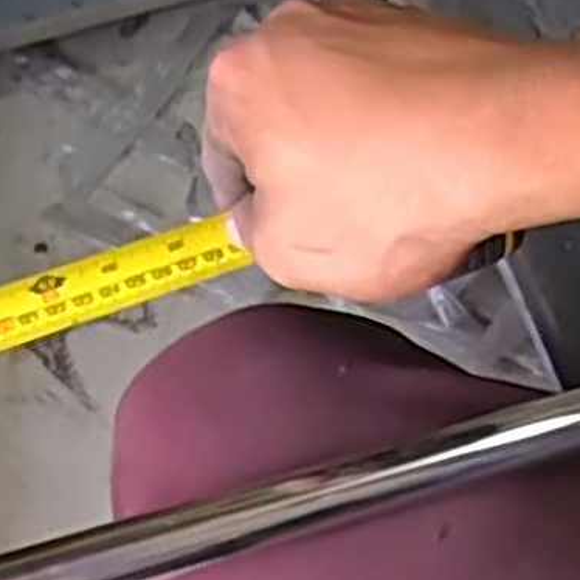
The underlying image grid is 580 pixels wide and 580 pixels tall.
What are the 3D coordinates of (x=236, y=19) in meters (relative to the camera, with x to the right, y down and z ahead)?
(-0.061, -0.307, 1.248)

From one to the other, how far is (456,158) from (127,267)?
0.504ft

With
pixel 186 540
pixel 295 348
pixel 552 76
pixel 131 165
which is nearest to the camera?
pixel 552 76

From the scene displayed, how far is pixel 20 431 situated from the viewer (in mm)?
1066

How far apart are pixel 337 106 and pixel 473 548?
0.626 feet

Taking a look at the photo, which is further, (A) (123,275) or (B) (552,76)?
(A) (123,275)

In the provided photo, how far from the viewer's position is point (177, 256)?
413mm

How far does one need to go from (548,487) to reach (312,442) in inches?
3.78

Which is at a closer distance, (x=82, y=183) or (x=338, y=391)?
(x=338, y=391)

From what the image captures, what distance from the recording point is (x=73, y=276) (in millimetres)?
406

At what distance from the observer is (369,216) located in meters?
0.314

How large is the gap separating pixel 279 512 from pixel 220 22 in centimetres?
91.6

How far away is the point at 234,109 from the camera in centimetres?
33.6

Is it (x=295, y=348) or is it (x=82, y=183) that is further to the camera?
(x=82, y=183)

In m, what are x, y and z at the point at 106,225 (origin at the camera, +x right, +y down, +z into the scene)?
(-0.191, -0.068, 1.163)

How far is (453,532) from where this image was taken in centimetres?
42.0

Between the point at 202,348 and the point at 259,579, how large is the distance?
102 mm

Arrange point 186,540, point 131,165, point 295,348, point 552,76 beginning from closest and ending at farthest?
point 552,76, point 186,540, point 295,348, point 131,165

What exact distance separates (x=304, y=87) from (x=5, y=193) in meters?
0.920

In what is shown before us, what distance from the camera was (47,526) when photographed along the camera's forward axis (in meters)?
1.070

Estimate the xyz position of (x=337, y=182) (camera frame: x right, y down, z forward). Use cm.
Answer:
(1.4, -3.1, 31.6)

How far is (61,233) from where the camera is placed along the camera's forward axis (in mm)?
1155

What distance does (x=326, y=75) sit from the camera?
0.320m
